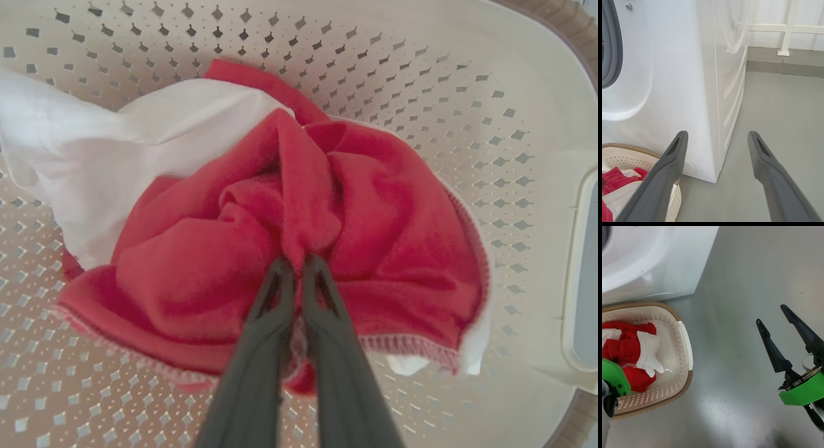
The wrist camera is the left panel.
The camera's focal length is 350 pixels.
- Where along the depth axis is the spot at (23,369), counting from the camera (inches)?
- Maybe 7.4 inches.
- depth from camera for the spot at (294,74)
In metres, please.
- About 0.187 metres from the camera.
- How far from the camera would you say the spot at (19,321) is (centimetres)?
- Somewhere near 19.5 centimetres.
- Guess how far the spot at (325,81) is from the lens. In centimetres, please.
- Estimated at 19.1 centimetres.
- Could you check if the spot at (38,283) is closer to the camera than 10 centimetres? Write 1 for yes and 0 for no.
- 0
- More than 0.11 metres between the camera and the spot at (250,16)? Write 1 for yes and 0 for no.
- 1
